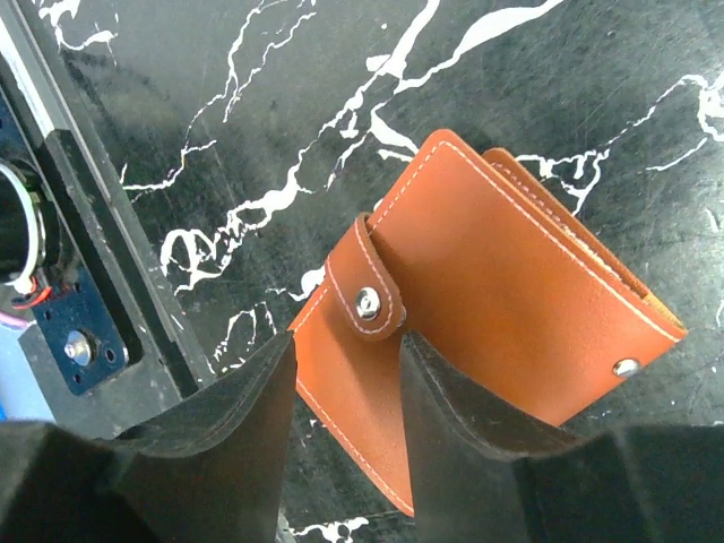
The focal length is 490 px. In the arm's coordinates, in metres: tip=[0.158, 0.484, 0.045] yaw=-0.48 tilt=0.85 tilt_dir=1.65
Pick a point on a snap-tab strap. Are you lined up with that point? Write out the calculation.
Snap-tab strap: pixel (367, 291)
Where the gripper would land if lowered vertically: (354, 335)
Offset right in the image ≈ 0.004 m
Offset up in the image ≈ 0.014 m
Image right, in the arm's axes = (cos(yaw), sin(yaw)) = (cos(-0.48), sin(-0.48)) = (0.887, -0.462)
Image up, in the arm's axes = (-sin(yaw), cos(yaw)) = (0.462, 0.887)
Move = offset right × image right + offset up × image up = 0.004 × (0.887, -0.462) + 0.014 × (0.462, 0.887) = (0.010, 0.011) m
New position = tip + move = (0.158, 0.484) + (0.010, 0.011) = (0.168, 0.495) m
Length of the move = √(0.010² + 0.011²) = 0.015 m
Lined up (within 0.02 m)? 0.015 < 0.02, so yes
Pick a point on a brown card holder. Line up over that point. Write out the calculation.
Brown card holder: pixel (473, 266)
Where the gripper would land if lowered vertically: (354, 335)
Offset right in the image ≈ 0.034 m
Offset up in the image ≈ 0.023 m
Image right, in the arm's axes = (cos(yaw), sin(yaw)) = (cos(-0.48), sin(-0.48)) = (0.887, -0.462)
Image up, in the arm's axes = (-sin(yaw), cos(yaw)) = (0.462, 0.887)
Move = offset right × image right + offset up × image up = 0.034 × (0.887, -0.462) + 0.023 × (0.462, 0.887) = (0.041, 0.005) m
New position = tip + move = (0.158, 0.484) + (0.041, 0.005) = (0.199, 0.489) m
Length of the move = √(0.041² + 0.005²) = 0.041 m
Lined up before the move (within 0.02 m)? 0.041 ≥ 0.02, so no
